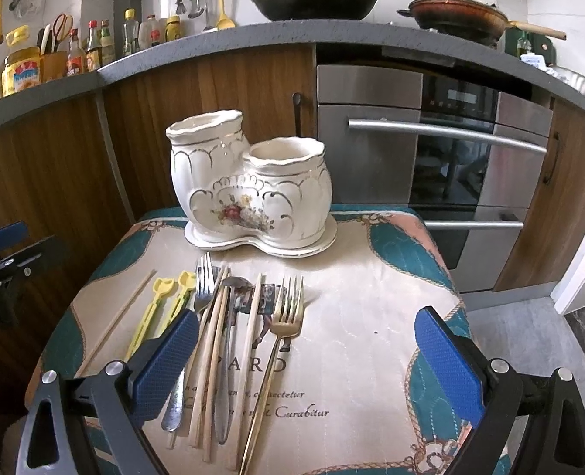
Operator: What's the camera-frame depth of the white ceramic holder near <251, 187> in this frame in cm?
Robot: 24.8 centimeters
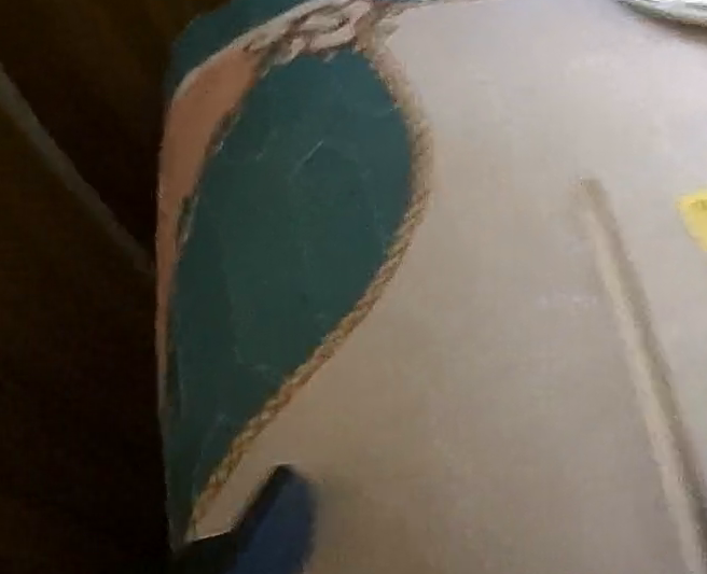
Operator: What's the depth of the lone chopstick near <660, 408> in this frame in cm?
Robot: 11.6 centimeters
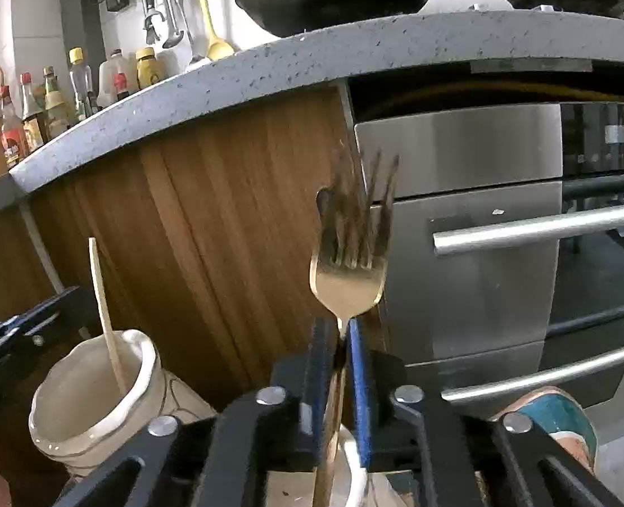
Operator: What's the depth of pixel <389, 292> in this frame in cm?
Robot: 35.7 centimeters
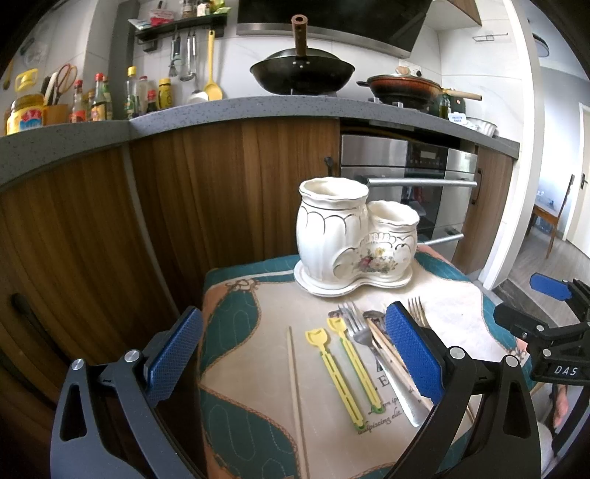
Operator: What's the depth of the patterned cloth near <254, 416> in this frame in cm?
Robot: 16.8 centimeters
